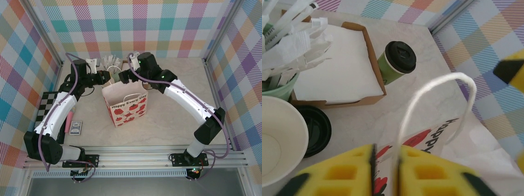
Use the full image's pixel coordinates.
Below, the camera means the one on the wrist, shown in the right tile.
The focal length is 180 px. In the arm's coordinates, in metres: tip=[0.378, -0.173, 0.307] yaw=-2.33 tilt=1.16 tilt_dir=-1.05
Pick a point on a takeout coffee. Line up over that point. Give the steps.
Takeout coffee: pixel (397, 61)
Spot straight below the gripper: (286, 194)
Offset right in the picture ≈ 0.139 m
Offset up in the picture ≈ 0.259 m
Picture right, in the arm's axes = (cos(yaw), sin(yaw)) = (cos(-2.33), sin(-2.33)) = (-0.688, -0.725)
Picture up, in the arm's axes = (-sin(yaw), cos(yaw)) = (0.725, -0.688)
Move = offset right × picture right + offset up × picture up = 0.139 × (-0.688, -0.725) + 0.259 × (0.725, -0.688) = (0.092, -0.279) m
New position = tip + move = (0.378, -0.173) + (0.092, -0.279) = (0.470, -0.452) m
Distance to move = √(0.092² + (-0.279)²) = 0.294 m
Lined up already (within 0.02 m)? 0.294 ≥ 0.02, so no
